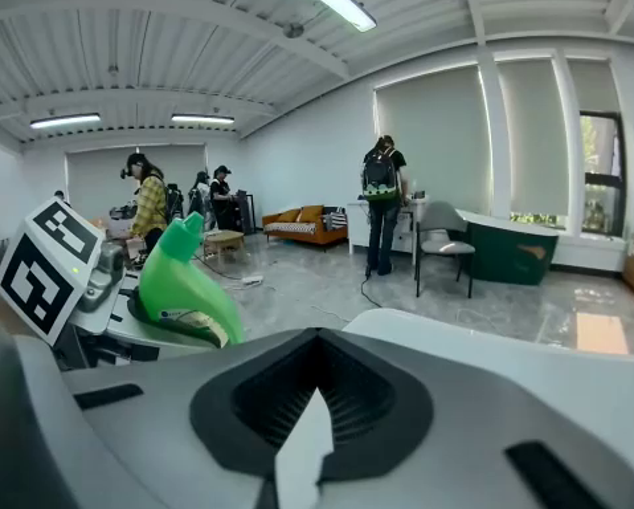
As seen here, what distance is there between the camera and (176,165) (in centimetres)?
403.4

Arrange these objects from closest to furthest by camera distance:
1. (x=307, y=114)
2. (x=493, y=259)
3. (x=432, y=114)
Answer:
1. (x=493, y=259)
2. (x=432, y=114)
3. (x=307, y=114)

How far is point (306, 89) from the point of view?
2.927m

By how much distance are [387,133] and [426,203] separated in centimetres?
127.2

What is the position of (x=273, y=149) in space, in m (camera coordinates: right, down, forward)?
(-1.032, -2.449, 4.251)

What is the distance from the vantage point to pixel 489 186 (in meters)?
1.909

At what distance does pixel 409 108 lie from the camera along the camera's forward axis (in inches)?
87.32

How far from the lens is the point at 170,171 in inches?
156.52

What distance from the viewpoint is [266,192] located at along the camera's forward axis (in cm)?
481.5

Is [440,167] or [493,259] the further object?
[440,167]

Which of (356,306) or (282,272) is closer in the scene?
(356,306)

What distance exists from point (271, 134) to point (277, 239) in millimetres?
2487

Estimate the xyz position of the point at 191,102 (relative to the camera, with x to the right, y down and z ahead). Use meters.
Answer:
(-2.124, -2.478, 2.470)

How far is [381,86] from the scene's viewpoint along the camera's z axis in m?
2.312

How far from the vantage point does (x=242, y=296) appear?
1951 millimetres

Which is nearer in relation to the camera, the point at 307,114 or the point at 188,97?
the point at 188,97

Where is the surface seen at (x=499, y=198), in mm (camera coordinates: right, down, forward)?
(2155, -611, 1813)

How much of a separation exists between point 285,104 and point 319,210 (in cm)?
232.5

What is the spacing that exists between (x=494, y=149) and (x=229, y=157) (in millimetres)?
5549

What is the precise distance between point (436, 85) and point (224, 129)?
4923mm

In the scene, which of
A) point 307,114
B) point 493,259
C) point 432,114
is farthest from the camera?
point 307,114

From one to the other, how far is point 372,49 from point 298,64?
1078mm

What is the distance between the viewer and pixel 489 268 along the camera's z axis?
157.0 cm
